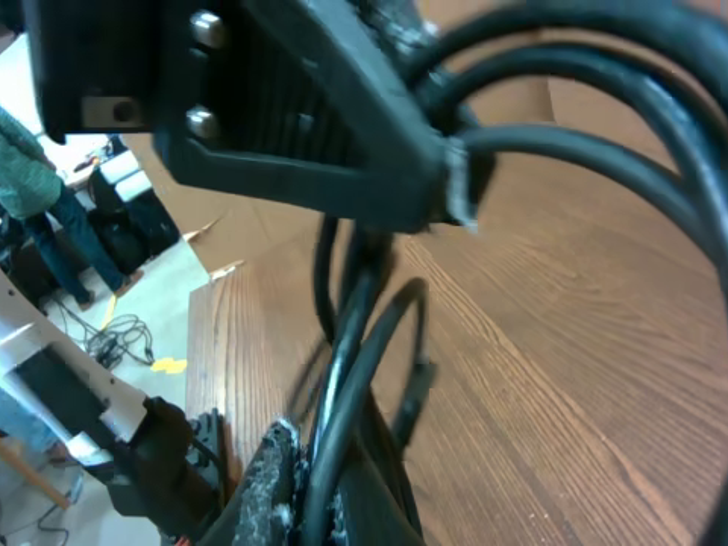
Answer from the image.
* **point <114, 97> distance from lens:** 0.123 m
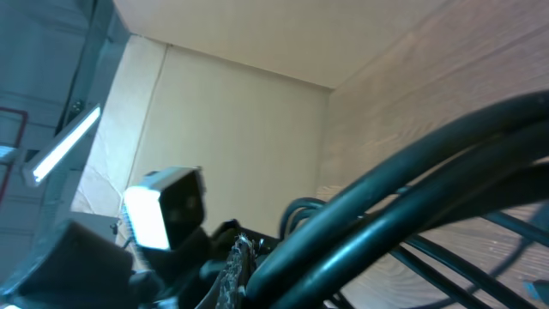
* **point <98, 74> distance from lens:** 2.898 m
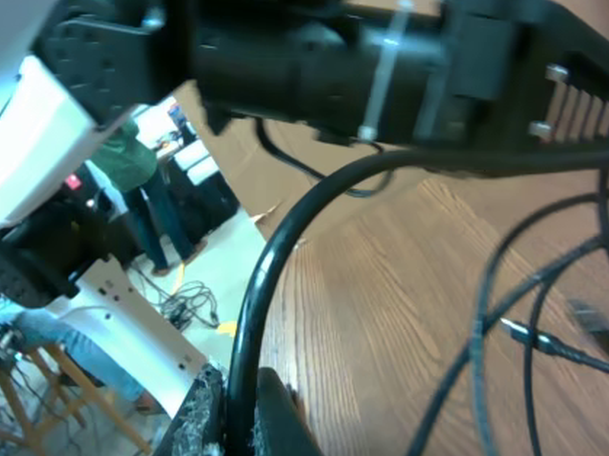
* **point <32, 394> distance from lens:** 1.929 m
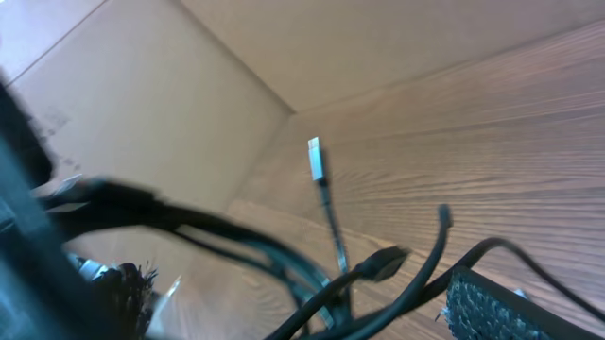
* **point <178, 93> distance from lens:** 0.980 m
